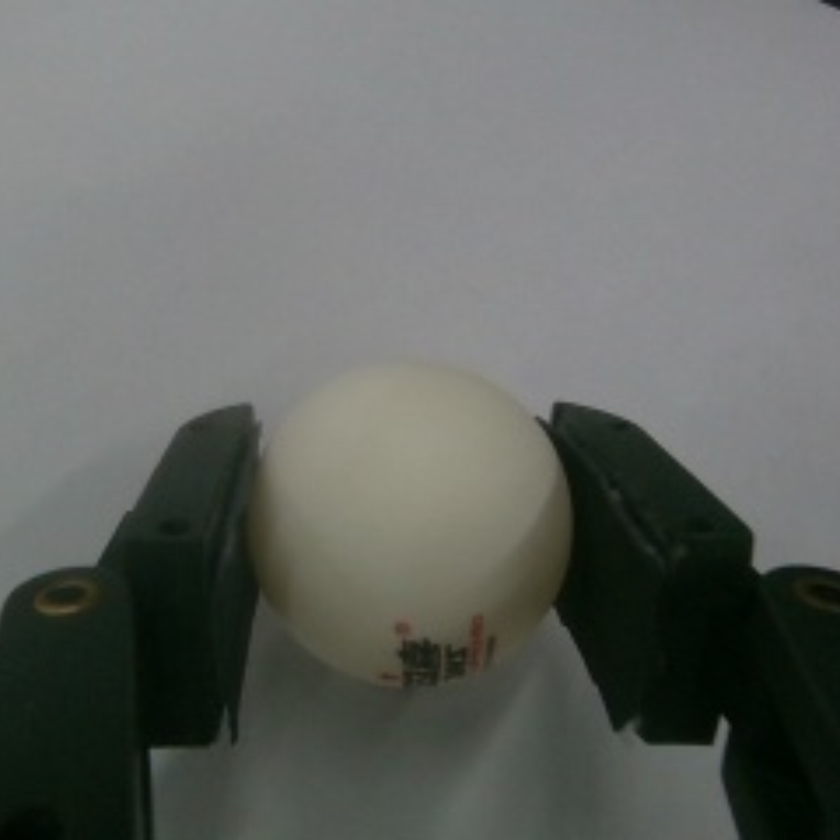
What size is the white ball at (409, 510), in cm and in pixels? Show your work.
Actual size ~ 3.2 cm
Edge pixels: (409, 365), (409, 684)
Size in pixels = 684 - 365 = 319 px
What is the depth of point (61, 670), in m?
0.058
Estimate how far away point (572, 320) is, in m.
0.154
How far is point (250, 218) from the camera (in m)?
0.158
